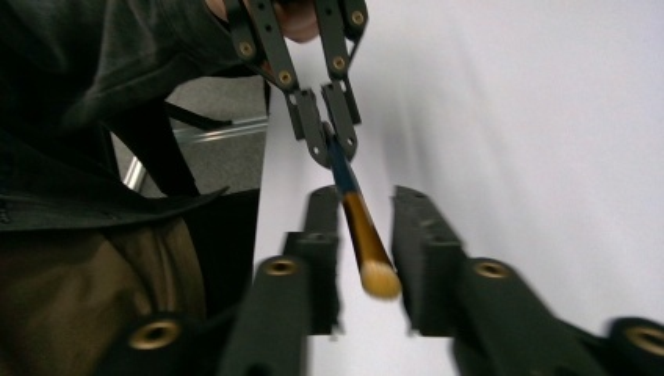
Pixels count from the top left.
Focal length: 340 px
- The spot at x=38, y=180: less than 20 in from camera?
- Yes.
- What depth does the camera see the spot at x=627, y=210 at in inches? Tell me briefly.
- Depth: 8.8 in.
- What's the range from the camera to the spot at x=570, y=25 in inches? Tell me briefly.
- Maybe 13.4 in.
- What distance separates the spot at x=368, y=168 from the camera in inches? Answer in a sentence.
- I'd estimate 11.4 in.
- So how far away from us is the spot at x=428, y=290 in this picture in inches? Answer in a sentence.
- The camera is 3.1 in from the spot at x=428, y=290.
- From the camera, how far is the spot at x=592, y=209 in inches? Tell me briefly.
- 9.0 in from the camera.
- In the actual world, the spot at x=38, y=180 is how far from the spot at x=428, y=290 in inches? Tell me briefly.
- Close to 14.6 in.
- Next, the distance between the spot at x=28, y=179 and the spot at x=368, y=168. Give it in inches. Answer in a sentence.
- The distance is about 11.8 in.
